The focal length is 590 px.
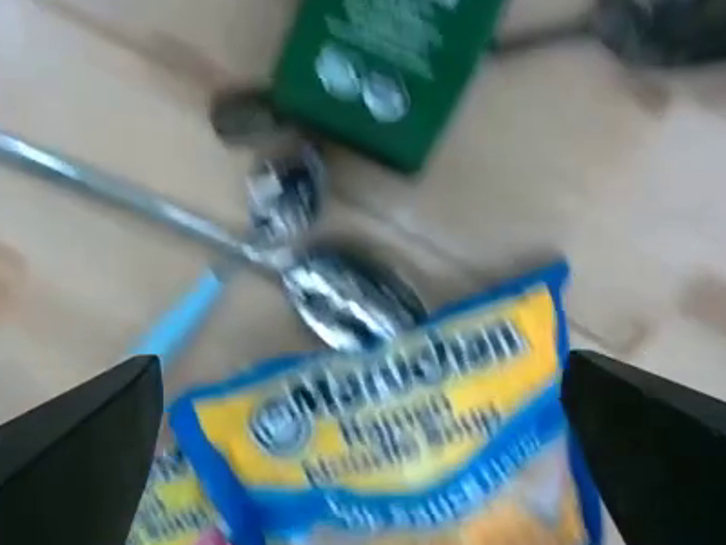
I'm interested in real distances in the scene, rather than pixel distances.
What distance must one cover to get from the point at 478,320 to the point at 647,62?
0.327 feet

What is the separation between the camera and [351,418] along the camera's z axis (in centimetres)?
19.5

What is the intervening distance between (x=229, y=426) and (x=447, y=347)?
3.15 inches

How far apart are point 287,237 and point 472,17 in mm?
103

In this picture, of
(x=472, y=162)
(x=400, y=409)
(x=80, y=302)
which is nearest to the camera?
(x=400, y=409)

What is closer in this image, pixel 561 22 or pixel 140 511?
pixel 561 22

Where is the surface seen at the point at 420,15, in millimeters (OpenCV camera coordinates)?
(17, -76, 178)

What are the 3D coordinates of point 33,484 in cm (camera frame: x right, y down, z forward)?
(-3.8, 2.4, 6.4)

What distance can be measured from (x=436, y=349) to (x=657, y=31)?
12.0 cm

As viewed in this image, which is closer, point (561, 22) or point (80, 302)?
point (561, 22)

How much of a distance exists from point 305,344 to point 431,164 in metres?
0.088

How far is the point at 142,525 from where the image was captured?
0.757ft

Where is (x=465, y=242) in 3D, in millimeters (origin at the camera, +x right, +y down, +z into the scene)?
(38, -11, 227)

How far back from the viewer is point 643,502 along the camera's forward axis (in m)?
0.095

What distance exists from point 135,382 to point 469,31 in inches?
5.56

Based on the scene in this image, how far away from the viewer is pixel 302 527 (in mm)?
200

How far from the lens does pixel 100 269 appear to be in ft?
0.803

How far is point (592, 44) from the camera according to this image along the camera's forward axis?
20.5cm

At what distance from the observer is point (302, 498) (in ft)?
0.648

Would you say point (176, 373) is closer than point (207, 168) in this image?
No

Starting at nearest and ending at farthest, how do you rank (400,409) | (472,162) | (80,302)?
(400,409) < (472,162) < (80,302)

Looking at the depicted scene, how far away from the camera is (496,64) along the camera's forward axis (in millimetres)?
209

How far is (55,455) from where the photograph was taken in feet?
0.225
